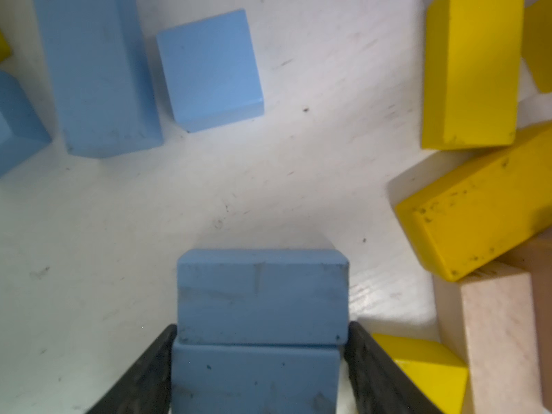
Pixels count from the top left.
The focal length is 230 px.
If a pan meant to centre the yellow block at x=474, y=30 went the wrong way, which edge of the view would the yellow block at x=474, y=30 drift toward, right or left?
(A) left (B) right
B
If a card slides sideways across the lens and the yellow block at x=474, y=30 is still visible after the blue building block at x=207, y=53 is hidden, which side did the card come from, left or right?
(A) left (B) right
A
